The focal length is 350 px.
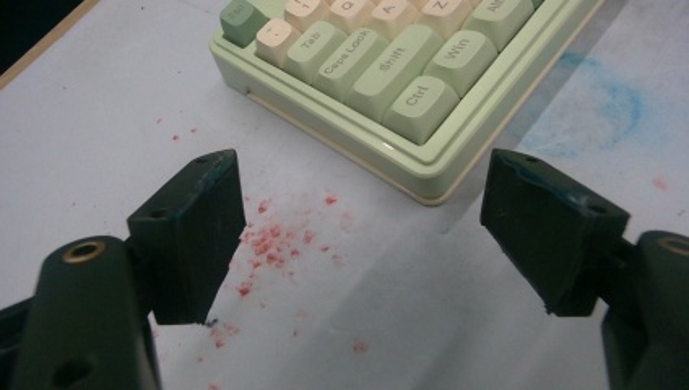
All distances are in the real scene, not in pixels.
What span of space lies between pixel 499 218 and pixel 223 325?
0.108 metres

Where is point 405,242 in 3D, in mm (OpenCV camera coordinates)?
(22, 17, 129)

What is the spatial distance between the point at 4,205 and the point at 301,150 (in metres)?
0.208

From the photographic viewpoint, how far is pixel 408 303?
0.392 ft

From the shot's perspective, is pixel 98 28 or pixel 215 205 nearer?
pixel 215 205

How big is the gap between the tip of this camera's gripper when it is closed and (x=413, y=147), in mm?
25

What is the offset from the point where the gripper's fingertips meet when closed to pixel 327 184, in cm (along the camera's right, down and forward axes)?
(-1.2, 0.0, 4.4)

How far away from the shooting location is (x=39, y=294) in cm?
6.0

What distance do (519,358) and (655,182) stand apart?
71 millimetres

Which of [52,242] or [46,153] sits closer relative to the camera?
[52,242]

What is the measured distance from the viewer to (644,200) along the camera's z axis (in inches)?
4.32

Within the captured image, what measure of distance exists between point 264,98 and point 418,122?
9.3 centimetres

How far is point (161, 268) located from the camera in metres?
0.074

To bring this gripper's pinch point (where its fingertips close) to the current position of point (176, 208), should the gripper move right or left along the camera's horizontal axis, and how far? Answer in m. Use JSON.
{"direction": "left", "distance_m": 0.040}

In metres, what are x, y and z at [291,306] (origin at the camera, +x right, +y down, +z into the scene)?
(-0.020, 0.042, 0.132)

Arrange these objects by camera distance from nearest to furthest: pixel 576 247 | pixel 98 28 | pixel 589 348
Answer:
pixel 576 247 < pixel 589 348 < pixel 98 28

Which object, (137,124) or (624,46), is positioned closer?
(624,46)

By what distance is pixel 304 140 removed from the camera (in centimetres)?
16.7

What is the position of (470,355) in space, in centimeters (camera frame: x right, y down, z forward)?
(3.8, 4.9, 10.7)

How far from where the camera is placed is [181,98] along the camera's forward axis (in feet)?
0.708

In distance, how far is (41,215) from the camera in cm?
20.7

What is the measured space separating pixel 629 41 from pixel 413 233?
0.366 feet

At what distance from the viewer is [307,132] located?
165mm

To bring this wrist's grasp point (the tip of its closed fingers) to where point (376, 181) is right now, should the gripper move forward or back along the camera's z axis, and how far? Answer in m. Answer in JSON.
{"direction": "forward", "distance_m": 0.037}

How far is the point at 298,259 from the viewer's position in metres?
0.140

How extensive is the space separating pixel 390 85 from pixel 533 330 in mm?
92

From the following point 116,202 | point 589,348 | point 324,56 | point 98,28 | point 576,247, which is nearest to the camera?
point 576,247
